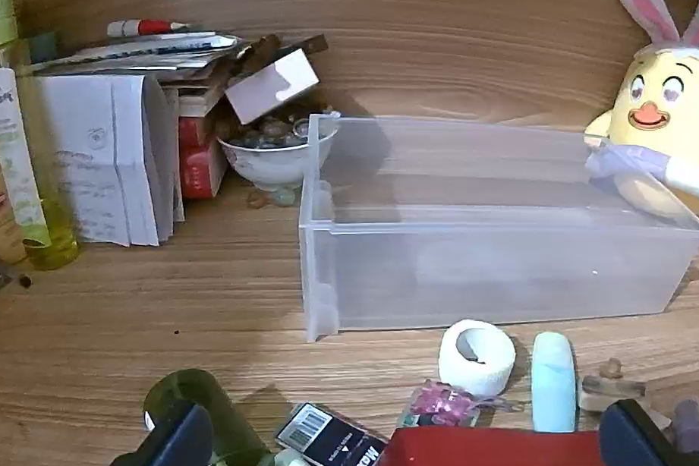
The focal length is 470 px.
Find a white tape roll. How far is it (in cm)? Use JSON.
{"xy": [475, 351], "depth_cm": 24.1}
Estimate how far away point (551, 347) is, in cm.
25.5
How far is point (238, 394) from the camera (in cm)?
22.5
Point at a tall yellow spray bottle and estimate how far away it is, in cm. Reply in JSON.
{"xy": [20, 121], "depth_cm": 21.9}
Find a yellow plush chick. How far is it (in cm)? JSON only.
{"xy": [681, 104], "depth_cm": 34.9}
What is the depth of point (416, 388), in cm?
22.1
